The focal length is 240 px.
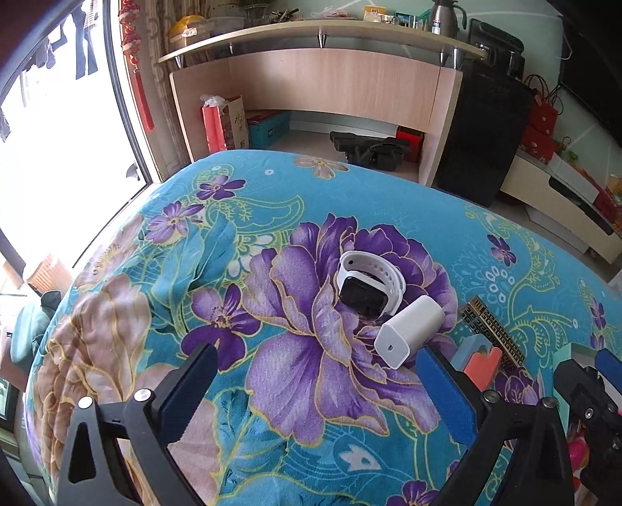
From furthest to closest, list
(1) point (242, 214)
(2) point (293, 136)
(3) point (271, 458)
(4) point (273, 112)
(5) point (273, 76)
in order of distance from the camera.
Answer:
(2) point (293, 136)
(4) point (273, 112)
(5) point (273, 76)
(1) point (242, 214)
(3) point (271, 458)

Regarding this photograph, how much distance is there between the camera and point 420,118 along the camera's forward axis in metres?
0.961

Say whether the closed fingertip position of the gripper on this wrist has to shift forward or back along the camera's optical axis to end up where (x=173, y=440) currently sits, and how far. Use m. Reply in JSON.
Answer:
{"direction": "back", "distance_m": 0.073}

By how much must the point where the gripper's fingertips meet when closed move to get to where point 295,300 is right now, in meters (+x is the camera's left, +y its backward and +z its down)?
(0.016, -0.065, -0.013)

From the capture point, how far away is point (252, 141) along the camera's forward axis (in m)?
1.221

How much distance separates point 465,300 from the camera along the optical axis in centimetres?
19.3

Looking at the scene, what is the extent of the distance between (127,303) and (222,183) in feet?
0.652

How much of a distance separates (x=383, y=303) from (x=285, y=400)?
0.100m

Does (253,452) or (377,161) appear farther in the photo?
(377,161)

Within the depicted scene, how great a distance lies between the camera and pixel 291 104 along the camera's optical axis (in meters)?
1.133

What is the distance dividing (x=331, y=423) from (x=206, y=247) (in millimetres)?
194

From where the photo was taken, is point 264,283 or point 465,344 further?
point 264,283

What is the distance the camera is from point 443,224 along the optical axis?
247 mm

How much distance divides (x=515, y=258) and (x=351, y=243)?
0.211 metres

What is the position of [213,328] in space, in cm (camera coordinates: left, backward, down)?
(8.1, -17.5, 4.3)

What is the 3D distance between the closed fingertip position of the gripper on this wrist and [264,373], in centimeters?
5.9

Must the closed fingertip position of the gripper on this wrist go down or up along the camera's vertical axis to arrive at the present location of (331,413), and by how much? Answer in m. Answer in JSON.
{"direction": "down", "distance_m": 0.059}

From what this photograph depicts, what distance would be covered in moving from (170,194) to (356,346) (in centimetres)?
31.1

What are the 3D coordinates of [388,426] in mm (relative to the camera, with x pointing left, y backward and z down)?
(-50, -135, 104)

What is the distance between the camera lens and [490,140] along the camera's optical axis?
2.432 feet

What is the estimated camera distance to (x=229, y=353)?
16.6 centimetres

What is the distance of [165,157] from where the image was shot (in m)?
1.052

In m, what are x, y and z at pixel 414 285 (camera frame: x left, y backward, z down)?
(-0.090, -0.205, 0.010)

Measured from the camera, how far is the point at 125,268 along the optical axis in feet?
0.634

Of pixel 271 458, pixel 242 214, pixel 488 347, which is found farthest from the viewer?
pixel 242 214

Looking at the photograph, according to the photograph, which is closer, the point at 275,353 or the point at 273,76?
the point at 275,353

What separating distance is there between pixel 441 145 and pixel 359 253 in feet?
2.524
